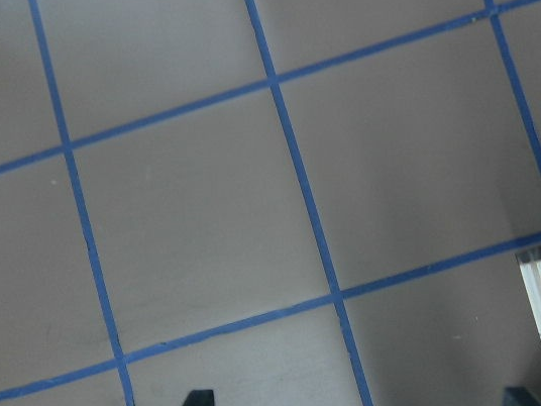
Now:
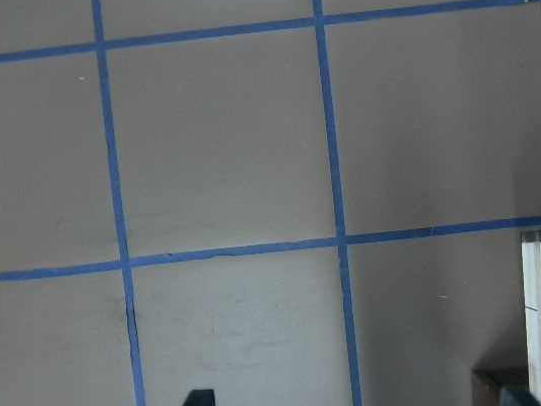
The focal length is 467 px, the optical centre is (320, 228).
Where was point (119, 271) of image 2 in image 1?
[115, 370]
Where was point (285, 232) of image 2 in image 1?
[276, 299]
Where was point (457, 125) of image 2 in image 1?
[432, 156]
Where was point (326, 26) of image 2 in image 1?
[281, 84]
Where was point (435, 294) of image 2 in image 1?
[447, 335]
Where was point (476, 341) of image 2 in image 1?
[503, 379]
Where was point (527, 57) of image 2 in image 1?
[488, 74]
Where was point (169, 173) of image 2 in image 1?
[150, 260]
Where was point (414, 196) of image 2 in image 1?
[402, 236]
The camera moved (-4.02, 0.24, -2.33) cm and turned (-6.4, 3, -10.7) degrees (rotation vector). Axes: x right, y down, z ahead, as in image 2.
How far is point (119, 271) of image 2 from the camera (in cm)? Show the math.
Same point in image 1: (115, 370)
Lens distortion: small
Without the rotation = (115, 370) rotated by (6.4, -3, 10.7) degrees = (72, 275)
Parallax in x = 72 - 119 = -47 px
Pixels from centre = 72 - 320 = -248 px
Depth = (focal length * move right - pixels from centre * move ahead) / parallax = (467 * (-4.02) - (-248) * (-2.33)) / (-47) = (-1877.34 - 577.84) / (-47) = -2455.18 / (-47) = 52.2 cm
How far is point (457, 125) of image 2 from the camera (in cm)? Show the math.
Same point in image 1: (432, 156)
Lens distortion: small
Without the rotation = (432, 156) rotated by (6.4, -3, 10.7) degrees = (425, 123)
Parallax in x = 425 - 457 = -32 px
Pixels from centre = 425 - 320 = 105 px
Depth = (focal length * move right - pixels from centre * move ahead) / parallax = (467 * (-4.02) - 105 * (-2.33)) / (-32) = (-1877.34 - (-244.65)) / (-32) = -1632.69 / (-32) = 51.0 cm
